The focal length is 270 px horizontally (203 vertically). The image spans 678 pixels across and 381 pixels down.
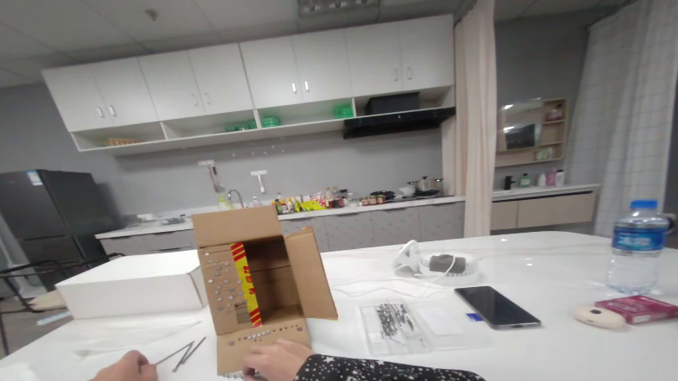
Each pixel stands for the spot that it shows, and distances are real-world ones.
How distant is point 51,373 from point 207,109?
250.8 cm

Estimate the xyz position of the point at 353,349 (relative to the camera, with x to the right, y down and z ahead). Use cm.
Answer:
(2.4, 33.8, 37.1)

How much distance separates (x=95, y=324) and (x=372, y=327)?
69.6cm

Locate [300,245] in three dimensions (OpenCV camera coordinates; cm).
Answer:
(-6.4, 12.2, 43.5)

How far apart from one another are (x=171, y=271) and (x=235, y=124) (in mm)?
2470

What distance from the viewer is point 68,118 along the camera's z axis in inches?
98.22

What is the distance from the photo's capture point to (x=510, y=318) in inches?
17.09

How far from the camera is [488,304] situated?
1.603 ft

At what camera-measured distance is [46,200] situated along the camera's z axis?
238.7cm

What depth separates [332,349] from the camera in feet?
1.228

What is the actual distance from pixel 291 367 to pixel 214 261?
0.259 m

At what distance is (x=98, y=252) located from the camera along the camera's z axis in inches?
99.77

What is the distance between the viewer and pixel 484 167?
2221 millimetres

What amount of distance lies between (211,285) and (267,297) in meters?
0.161

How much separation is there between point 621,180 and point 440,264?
286.5 cm

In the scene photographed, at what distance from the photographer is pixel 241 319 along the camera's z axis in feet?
1.332

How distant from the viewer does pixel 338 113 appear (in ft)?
8.559

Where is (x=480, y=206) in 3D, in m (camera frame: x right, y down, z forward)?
(1.119, 0.192, 2.227)
